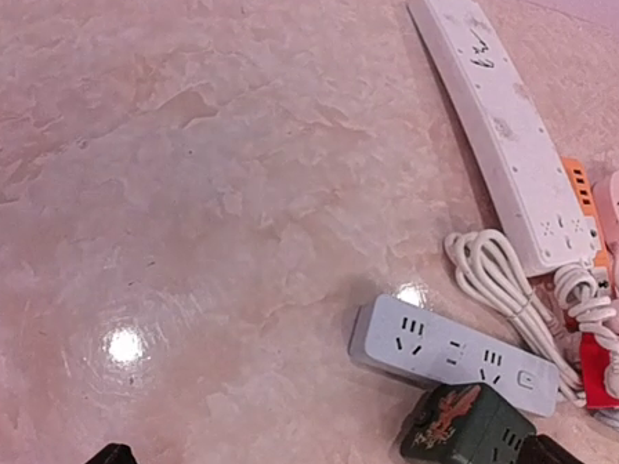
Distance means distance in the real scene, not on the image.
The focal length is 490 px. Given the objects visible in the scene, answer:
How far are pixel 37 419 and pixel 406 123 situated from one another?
0.35m

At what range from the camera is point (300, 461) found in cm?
28.0

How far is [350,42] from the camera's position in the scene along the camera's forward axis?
0.41m

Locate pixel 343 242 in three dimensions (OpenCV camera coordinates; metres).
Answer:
(0.024, 0.007, 0.342)

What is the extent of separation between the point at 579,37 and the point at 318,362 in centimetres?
60.3

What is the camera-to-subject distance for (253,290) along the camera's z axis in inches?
12.12

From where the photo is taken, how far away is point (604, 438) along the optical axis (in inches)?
14.56

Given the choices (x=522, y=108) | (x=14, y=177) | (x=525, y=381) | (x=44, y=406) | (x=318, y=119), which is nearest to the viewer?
(x=44, y=406)

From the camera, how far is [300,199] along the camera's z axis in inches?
13.45

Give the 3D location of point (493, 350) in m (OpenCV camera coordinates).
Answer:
(0.130, 0.084, 0.322)

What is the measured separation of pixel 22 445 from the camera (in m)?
0.23

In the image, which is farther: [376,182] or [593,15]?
[593,15]

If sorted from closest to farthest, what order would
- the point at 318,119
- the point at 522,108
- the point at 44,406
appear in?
the point at 44,406, the point at 318,119, the point at 522,108

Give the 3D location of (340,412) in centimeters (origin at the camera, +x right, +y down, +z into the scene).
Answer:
(2.0, 11.6, 29.9)

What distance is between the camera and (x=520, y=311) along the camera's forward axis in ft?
1.14

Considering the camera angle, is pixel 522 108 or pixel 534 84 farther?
pixel 534 84

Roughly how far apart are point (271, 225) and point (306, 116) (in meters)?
0.10

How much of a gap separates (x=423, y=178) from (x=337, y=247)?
103mm

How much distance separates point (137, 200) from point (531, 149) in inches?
12.28

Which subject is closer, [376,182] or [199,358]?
[199,358]

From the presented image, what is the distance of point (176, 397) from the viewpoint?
0.882 ft

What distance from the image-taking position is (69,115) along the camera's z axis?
30.1 cm

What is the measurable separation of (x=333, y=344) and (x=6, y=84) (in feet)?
0.96
